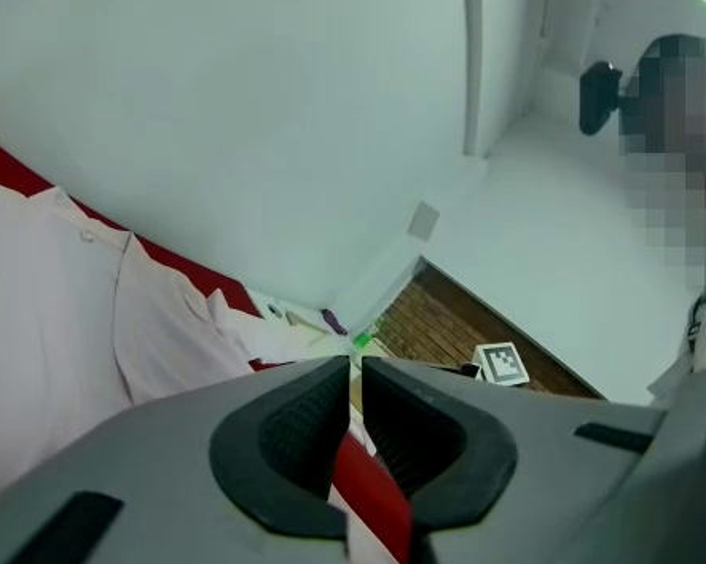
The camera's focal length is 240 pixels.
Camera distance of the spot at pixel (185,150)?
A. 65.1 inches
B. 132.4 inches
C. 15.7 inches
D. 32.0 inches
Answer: C
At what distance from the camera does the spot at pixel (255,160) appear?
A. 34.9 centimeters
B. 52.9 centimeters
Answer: B
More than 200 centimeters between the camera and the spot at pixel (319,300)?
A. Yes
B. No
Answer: B
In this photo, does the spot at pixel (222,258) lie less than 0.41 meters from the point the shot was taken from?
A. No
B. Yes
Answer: A
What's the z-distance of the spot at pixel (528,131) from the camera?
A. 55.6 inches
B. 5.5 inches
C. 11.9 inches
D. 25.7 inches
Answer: A
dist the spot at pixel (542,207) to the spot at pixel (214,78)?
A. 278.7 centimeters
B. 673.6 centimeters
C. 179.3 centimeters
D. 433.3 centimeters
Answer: C
